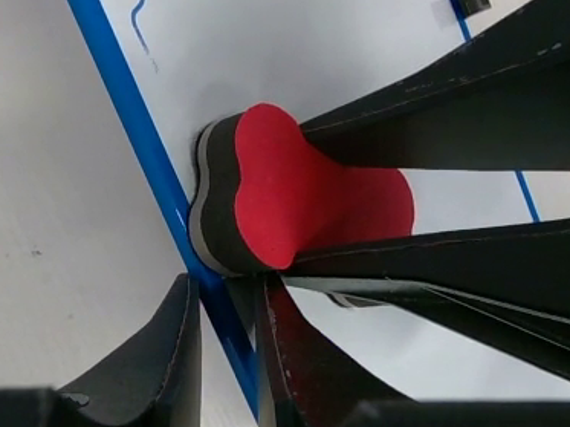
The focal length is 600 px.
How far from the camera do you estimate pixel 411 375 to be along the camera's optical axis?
214 mm

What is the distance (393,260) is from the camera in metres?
0.12

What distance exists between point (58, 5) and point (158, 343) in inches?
8.77

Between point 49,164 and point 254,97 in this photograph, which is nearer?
point 254,97

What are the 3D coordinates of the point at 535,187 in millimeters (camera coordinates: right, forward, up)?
(134, 333, 14)

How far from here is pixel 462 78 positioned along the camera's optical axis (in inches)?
4.74

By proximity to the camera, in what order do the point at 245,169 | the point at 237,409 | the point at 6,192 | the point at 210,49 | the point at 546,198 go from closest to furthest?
the point at 245,169
the point at 210,49
the point at 6,192
the point at 237,409
the point at 546,198

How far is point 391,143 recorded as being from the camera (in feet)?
0.47

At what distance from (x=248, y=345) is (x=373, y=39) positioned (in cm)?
13.1

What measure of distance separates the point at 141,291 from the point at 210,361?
0.160 feet

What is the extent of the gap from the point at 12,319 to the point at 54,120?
9.4 cm

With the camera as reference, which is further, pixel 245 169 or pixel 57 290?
pixel 57 290

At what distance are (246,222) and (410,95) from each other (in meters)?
0.04

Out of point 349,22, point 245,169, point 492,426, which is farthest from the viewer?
point 349,22

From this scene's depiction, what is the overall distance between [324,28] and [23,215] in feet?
0.53

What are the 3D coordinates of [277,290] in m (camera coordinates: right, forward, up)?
(-0.002, 0.127, -0.016)

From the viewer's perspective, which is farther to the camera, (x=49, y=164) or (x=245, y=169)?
(x=49, y=164)

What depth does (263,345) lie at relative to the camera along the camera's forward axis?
104mm

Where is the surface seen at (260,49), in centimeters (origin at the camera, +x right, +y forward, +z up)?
(-0.7, 17.6, 4.8)

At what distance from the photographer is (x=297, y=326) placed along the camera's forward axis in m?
0.10

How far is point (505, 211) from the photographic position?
28.7 centimetres

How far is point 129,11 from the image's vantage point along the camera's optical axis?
0.14 meters

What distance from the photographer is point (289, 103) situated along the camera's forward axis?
18.3 centimetres
